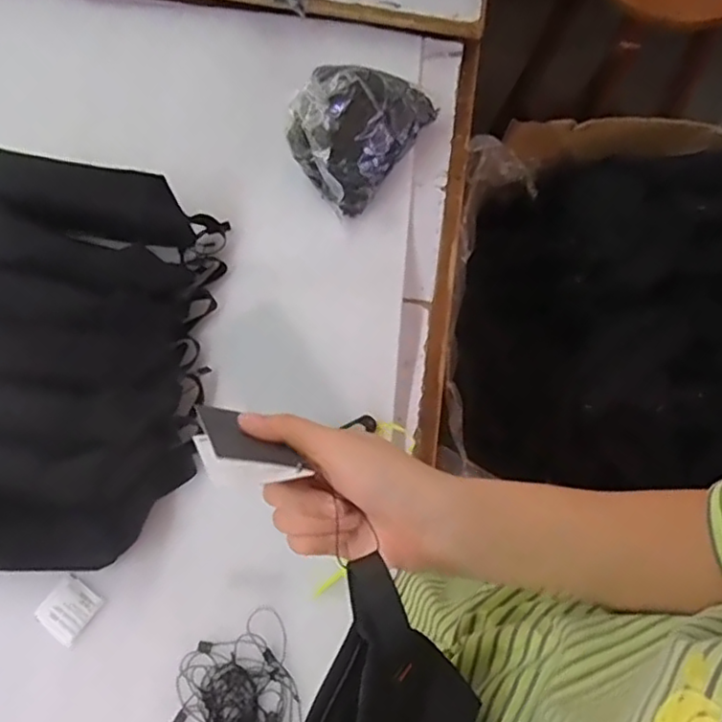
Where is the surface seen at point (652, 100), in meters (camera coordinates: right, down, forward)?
(0.812, -0.727, 1.785)

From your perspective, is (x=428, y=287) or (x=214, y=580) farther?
(x=428, y=287)

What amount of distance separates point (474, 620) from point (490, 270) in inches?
24.36

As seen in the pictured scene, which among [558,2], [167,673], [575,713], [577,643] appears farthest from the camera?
[558,2]

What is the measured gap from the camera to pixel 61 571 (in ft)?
1.67

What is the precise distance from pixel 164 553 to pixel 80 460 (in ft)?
0.35

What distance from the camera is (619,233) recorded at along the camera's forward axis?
2.917 ft

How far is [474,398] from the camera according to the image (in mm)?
875

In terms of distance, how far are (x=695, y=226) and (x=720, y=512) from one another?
675 mm

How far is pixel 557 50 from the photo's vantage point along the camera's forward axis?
5.564ft

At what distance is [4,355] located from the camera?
505 mm

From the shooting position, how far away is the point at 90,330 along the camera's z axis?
0.51 metres

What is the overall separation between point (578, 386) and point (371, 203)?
16.64 inches

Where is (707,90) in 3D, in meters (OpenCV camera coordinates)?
(0.942, -0.736, 1.744)

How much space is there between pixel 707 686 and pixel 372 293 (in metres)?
0.46

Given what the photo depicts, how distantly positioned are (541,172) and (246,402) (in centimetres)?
65.5

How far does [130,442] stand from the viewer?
50.3 centimetres

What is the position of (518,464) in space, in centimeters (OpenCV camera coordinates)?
(21.3, 14.0, 86.5)

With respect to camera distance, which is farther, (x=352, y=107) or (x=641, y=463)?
(x=641, y=463)

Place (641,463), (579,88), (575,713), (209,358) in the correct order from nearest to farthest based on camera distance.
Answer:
(575,713) → (209,358) → (641,463) → (579,88)

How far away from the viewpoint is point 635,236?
0.89m

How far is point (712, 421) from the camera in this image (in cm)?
89.5
